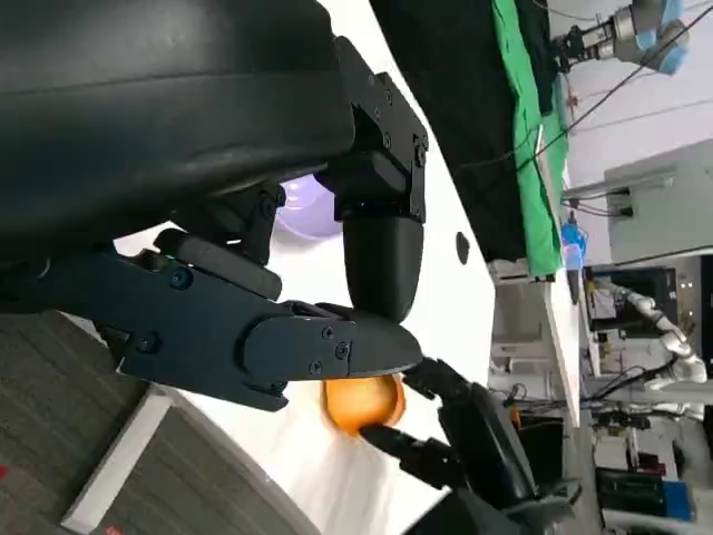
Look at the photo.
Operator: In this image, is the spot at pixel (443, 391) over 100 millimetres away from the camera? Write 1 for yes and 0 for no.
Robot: 1
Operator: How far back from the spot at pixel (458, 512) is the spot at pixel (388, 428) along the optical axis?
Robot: Measured from the camera, the spot at pixel (388, 428) sits behind the spot at pixel (458, 512) by 140 millimetres.
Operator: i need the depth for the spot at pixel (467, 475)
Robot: Looking through the camera, the spot at pixel (467, 475) is about 295 millimetres away.
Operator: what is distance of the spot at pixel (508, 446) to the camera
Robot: The range from the camera to the spot at pixel (508, 446) is 286 millimetres.
